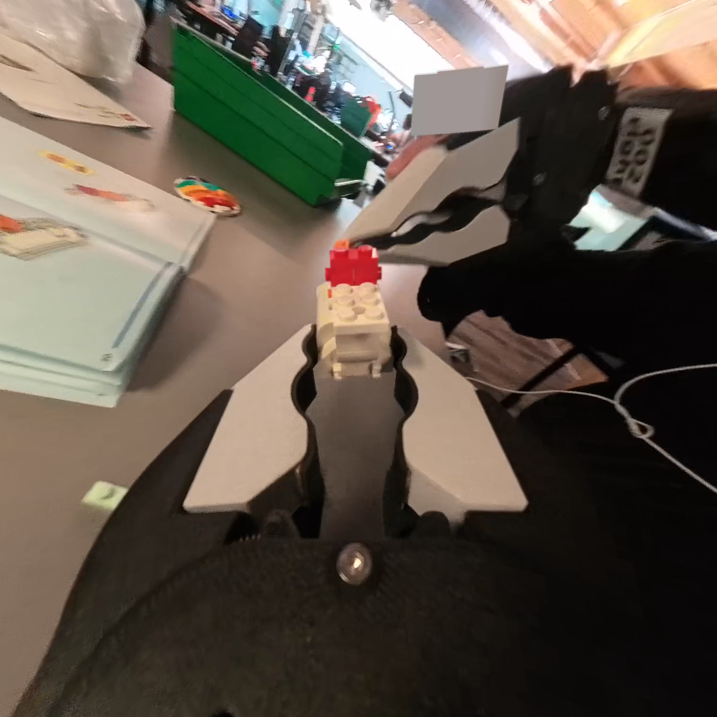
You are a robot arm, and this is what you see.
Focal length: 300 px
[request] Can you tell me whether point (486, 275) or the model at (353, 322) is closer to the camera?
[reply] the model at (353, 322)
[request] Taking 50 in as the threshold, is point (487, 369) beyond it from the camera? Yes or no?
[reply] yes
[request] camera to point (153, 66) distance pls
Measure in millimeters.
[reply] about 2689 mm
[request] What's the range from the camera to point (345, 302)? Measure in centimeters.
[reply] about 10.2 cm
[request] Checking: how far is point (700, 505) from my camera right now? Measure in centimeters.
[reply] about 17.5 cm
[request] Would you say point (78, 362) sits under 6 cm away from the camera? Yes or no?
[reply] no
